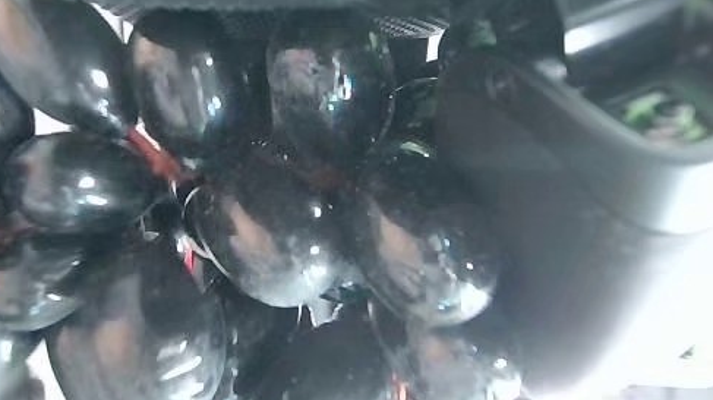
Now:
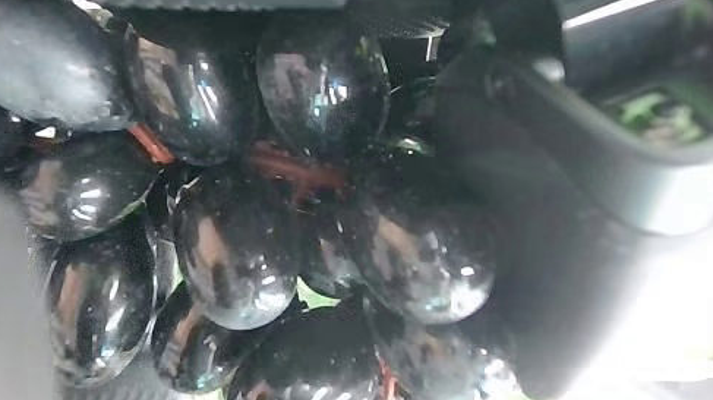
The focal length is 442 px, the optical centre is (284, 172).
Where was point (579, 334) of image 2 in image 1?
on the gripper
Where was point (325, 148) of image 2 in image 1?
on the gripper
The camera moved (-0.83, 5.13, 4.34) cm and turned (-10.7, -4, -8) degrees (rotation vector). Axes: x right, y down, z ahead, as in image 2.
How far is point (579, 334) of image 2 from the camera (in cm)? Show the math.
In image 1: it moves with the camera, so can't triangulate
Estimated depth ≈ 5.5 cm
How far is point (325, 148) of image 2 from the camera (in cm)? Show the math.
In image 1: it moves with the camera, so can't triangulate
Estimated depth ≈ 6.7 cm
